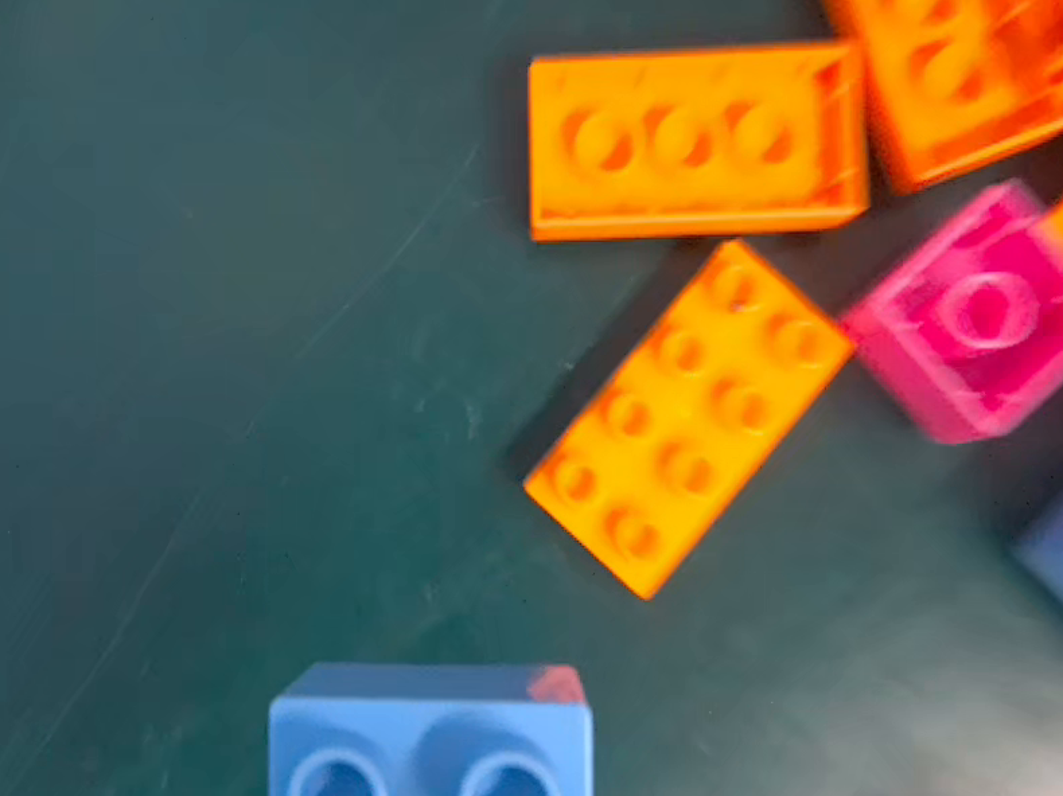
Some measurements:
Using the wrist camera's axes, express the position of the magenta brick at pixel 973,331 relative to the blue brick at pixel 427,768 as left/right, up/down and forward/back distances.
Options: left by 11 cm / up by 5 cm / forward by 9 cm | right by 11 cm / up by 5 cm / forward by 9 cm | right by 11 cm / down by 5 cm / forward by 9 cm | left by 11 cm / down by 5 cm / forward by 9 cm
right by 11 cm / up by 5 cm / forward by 9 cm
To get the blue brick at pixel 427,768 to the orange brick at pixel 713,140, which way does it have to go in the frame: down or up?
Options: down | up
up
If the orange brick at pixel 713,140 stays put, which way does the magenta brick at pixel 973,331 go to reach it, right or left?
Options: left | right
left
